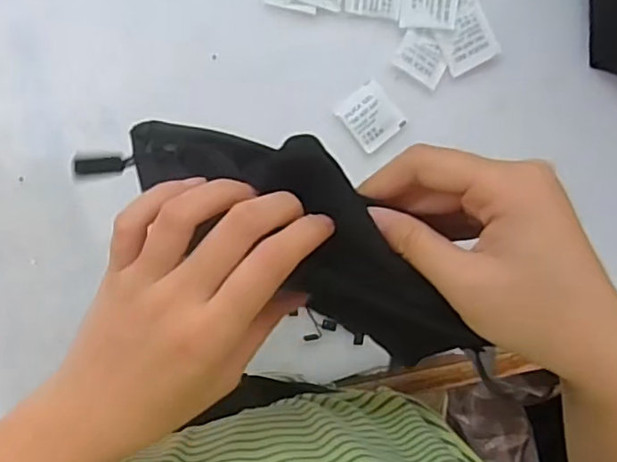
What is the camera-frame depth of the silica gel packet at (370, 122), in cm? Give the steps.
Edge pixels: (351, 92), (389, 141)
Physical span across the line of sight ≈ 4.4 cm
Apparent span = sqrt((389 - 351)^2 + (141 - 92)^2) = 62 px
Focal length ≈ 610 px
Distance = focal length * physical span / apparent span = 610 * 4.4 / 62 = 43.3 cm
